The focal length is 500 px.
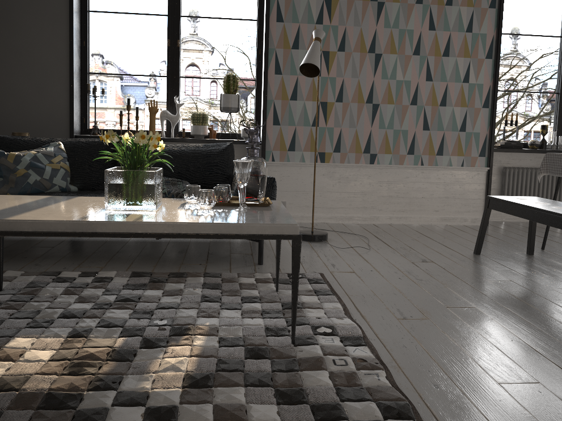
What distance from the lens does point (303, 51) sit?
4747 millimetres

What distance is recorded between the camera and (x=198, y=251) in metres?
3.63

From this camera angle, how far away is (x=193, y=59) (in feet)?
112

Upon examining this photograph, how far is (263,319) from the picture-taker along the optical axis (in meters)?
2.33

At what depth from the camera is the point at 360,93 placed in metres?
4.86

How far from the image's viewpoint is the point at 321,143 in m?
4.90

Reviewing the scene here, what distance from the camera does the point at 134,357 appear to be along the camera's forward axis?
6.24ft

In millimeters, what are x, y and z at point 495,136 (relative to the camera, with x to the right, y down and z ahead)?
(3742, -1295, 8696)

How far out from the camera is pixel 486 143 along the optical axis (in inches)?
200

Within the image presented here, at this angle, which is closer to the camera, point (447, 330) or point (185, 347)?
point (185, 347)

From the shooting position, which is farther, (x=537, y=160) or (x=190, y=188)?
(x=537, y=160)

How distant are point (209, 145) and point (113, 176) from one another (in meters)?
1.72

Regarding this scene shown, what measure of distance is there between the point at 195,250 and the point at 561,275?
249 centimetres

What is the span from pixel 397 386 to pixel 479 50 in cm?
416

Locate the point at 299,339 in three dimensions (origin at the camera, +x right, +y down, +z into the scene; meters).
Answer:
(0.08, 0.53, 2.09)

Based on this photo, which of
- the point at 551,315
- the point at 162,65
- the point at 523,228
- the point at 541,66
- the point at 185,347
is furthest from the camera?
the point at 541,66

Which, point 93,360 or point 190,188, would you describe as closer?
point 93,360

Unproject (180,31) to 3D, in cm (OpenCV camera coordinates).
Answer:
(-98, -175, 479)

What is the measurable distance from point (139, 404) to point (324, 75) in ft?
12.6

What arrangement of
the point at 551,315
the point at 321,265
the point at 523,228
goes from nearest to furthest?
the point at 551,315 < the point at 321,265 < the point at 523,228

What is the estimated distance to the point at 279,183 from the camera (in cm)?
491

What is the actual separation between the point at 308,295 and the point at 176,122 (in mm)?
2738

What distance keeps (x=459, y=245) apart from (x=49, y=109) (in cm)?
384
